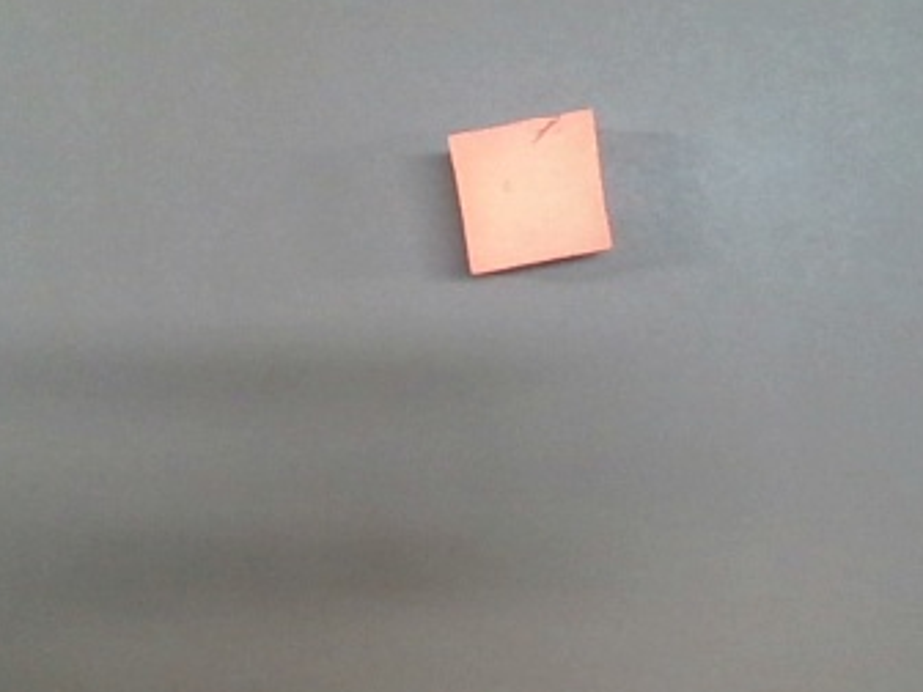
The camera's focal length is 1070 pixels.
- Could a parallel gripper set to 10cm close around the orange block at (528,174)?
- Yes
